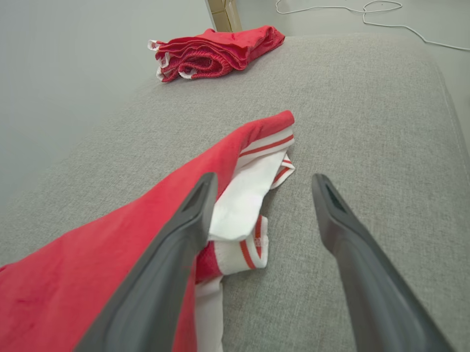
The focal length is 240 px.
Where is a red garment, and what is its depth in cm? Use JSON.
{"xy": [203, 55], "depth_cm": 33.4}
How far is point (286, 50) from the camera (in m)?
0.390
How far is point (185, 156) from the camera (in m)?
0.231
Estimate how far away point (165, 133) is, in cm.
26.8
